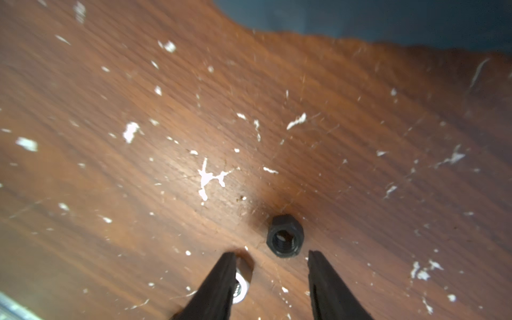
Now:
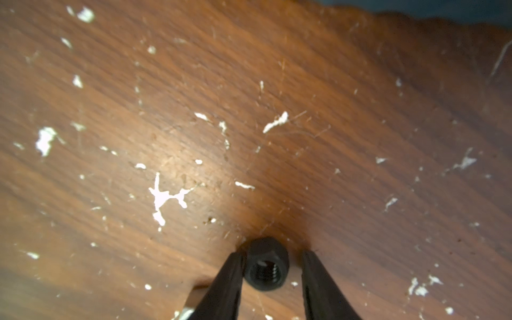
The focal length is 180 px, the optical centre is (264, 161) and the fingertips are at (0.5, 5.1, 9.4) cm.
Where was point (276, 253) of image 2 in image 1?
[294, 225]
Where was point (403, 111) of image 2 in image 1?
[398, 114]
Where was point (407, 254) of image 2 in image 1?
[407, 238]
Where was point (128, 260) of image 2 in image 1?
[176, 228]
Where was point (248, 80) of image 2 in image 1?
[277, 90]
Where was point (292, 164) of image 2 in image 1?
[308, 154]
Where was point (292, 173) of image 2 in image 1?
[308, 162]
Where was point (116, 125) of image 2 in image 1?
[180, 122]
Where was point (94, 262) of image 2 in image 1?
[150, 229]
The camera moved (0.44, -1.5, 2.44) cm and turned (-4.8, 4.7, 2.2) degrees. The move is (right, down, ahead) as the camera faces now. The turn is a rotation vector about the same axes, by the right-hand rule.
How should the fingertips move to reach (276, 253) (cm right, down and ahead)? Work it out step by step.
Same point in image 1: (294, 225)
Lens distortion: small
Without the rotation = (294, 225) rotated by (4.8, -4.7, -2.2) degrees = (280, 207)
Parallax in y = 207 - 253 = -46 px
Pixels from centre = 207 - 161 = 46 px
Depth = (focal length · move down - pixels from centre · move ahead) / parallax = (180 · (-1.5) - 46 · 2.44) / (-46) = (-270 - 112.24) / (-46) = -382.24 / (-46) = 8.3 cm
Right of the camera ≈ 0.5 cm
Down from the camera ≈ 4.0 cm
From the fingertips = (right, down, depth) - fingertips = (0.5, 4.0, 8.3) - (0.5, 5.1, 9.4) = (0.0, -1.1, -1.1) cm
Is that point where the fingertips would close? maybe
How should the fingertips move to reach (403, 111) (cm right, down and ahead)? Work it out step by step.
Same point in image 1: (398, 114)
Lens distortion: small
Without the rotation = (398, 114) rotated by (4.8, -4.7, -2.2) degrees = (377, 96)
Parallax in x = 377 - 403 = -26 px
Pixels from centre = 377 - 264 = 113 px
Depth = (focal length · move right - pixels from centre · move ahead) / parallax = (180 · 0.44 - 113 · 2.44) / (-26) = (79.2 - 275.72) / (-26) = -196.52 / (-26) = 7.6 cm
Right of the camera = (x - centre x) · depth / focal length = (403 - 264) · 7.6 / 180 = 5.9 cm
Down from the camera = (y - centre y) · depth / focal length = (111 - 161) · 7.6 / 180 = -2.1 cm
From the fingertips = (right, down, depth) - fingertips = (5.9, -2.1, 7.6) - (0.5, 5.1, 9.4) = (5.4, -7.2, -1.8) cm
Is that point where the fingertips would close? no
